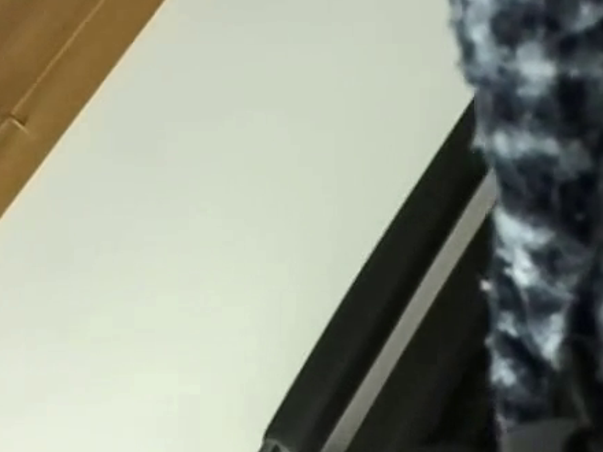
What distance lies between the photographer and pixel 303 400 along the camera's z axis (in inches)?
23.27

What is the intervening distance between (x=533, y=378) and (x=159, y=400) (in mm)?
605

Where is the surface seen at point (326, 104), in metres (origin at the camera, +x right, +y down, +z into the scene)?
(0.021, -0.095, 0.803)

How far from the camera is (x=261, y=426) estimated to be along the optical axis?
67.6 cm

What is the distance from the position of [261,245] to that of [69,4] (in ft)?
2.902

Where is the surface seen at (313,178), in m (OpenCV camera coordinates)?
(0.010, -0.035, 0.768)

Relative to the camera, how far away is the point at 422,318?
61.0cm

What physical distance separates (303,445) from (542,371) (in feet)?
1.476

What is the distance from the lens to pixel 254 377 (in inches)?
27.39

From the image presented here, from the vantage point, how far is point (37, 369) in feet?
2.599

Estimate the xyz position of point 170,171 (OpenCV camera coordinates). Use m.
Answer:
(-0.105, -0.044, 0.845)

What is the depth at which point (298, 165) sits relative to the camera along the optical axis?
30.79 inches

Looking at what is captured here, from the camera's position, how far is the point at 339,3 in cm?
86.2

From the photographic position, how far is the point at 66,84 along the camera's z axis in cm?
141.2

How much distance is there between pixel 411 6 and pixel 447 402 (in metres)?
0.364

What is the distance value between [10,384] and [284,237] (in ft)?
0.793

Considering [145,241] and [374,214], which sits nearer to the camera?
[374,214]

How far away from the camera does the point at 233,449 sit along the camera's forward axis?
2.207 ft

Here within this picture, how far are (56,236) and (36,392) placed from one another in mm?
144
